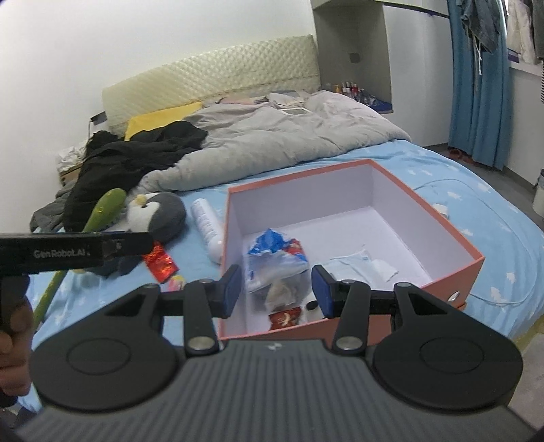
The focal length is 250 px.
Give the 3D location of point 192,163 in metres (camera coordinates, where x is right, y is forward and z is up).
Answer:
(-0.257, 0.741, 0.144)

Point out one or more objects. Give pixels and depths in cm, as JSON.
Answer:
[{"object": "open orange box", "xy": [448, 234], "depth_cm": 28.3}, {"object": "green soft stick", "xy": [101, 211], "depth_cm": 46.9}, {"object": "blue-and-red plastic bag", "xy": [272, 258], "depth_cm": 35.1}, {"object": "grey penguin plush", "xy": [159, 214], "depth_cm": 52.1}, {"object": "white tube", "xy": [207, 221], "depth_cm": 52.5}, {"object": "grey duvet", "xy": [272, 135], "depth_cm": 78.7}]

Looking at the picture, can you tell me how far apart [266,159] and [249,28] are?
1.601 meters

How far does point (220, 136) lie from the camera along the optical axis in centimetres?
99.8

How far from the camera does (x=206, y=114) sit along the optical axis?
3.660ft

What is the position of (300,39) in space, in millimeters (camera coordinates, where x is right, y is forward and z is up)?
(194, 1693, 1369)

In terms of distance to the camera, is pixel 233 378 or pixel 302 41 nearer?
pixel 233 378

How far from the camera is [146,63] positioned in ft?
5.337

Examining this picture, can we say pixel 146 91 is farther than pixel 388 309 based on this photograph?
Yes

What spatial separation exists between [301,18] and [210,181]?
1803 millimetres

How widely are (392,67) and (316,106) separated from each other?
0.875m

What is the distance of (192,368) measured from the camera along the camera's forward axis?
0.046 meters

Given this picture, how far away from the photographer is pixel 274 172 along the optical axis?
30.18 inches

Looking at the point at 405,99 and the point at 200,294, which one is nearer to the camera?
the point at 200,294

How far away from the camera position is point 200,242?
1.793ft

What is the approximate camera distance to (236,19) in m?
1.589

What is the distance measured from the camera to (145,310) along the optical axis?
67mm

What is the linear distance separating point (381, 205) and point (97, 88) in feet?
7.677
